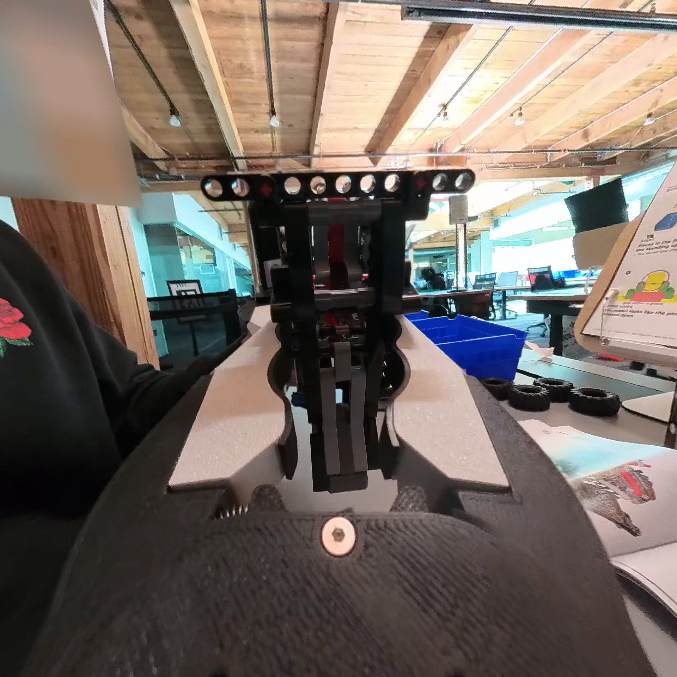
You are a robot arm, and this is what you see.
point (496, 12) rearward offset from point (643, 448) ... 2.03m.
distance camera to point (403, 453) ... 0.07m.
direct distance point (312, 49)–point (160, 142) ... 2.66m.
